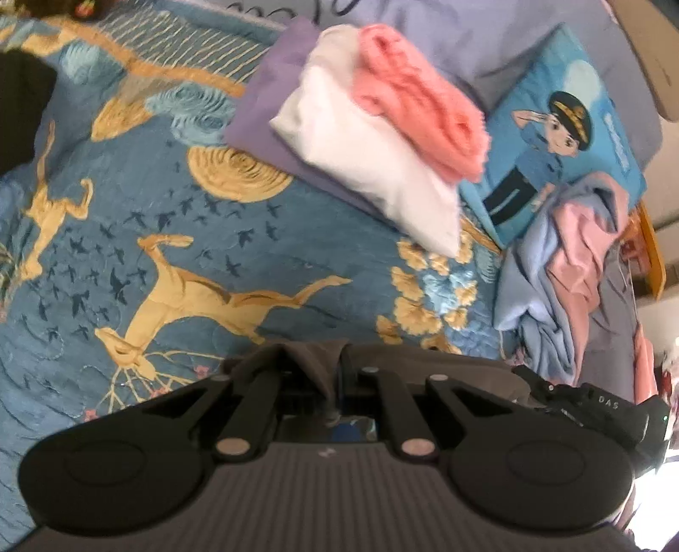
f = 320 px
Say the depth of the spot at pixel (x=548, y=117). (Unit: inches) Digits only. 12.9
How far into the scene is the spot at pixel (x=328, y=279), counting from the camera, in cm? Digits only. 25.7
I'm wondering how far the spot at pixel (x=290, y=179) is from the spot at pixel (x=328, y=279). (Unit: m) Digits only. 0.096
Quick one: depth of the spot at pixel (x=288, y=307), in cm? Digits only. 23.3
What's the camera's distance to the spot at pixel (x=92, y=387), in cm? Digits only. 15.2
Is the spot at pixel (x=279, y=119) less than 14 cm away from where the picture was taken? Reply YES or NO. NO.
